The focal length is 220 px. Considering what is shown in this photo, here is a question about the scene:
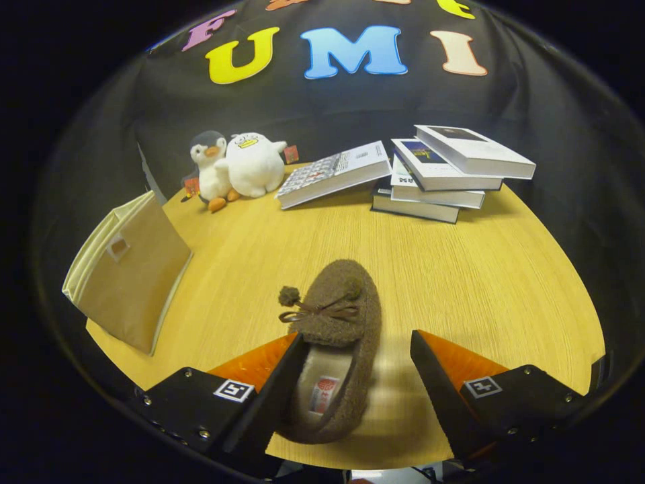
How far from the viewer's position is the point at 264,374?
90 millimetres

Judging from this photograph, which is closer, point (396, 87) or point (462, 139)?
point (462, 139)

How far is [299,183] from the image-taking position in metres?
0.447

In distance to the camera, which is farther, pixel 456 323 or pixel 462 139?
pixel 462 139

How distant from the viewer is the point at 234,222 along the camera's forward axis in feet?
1.532

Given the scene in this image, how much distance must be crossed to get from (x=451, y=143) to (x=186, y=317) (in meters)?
0.569

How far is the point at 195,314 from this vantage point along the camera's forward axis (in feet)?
0.981

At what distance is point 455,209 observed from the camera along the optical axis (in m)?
0.318

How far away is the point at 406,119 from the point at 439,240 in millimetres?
581

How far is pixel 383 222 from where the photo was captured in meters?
0.367

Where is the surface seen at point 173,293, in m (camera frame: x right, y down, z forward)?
(-0.285, 0.103, 0.335)

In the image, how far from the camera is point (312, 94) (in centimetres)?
59.6

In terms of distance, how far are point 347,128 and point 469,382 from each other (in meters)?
0.809

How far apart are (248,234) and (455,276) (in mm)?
369

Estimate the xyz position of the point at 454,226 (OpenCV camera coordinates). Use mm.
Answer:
(223, -34, 328)

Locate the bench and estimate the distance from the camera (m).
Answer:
(457, 269), 0.262 m

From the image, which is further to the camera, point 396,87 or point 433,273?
point 396,87

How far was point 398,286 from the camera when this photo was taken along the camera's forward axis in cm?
26.7
